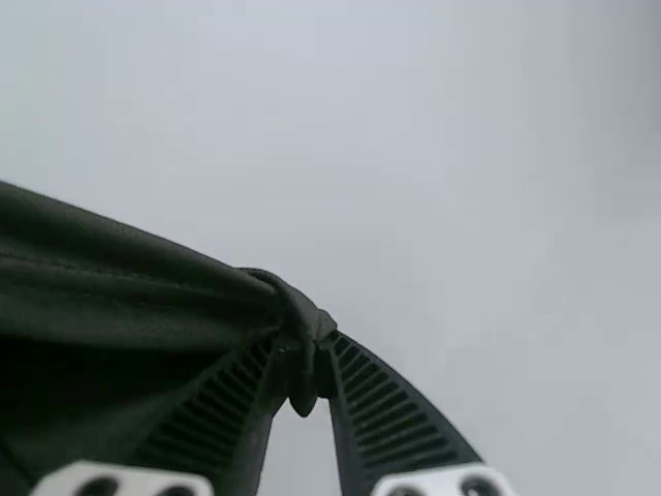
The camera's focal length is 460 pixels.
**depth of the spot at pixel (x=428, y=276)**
approx. 39.8 cm

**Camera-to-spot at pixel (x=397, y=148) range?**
approx. 41.0 cm

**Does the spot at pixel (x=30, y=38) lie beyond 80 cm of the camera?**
no

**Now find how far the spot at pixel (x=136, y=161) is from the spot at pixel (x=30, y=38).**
approx. 14.7 cm

